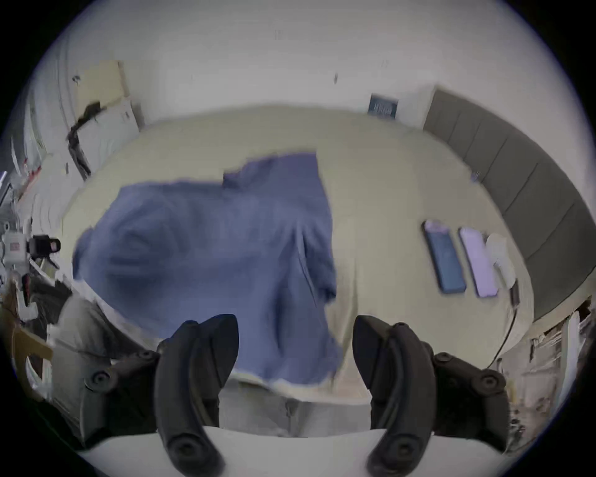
the spot at (x=271, y=89) z-depth - 817 mm
true distance the spot at (x=341, y=152) to the spot at (x=271, y=89) - 808 mm
line length the spot at (x=302, y=143) to the spot at (x=194, y=161) - 324 mm
shallower of the spot at (x=194, y=161) and the spot at (x=253, y=238) - the spot at (x=253, y=238)
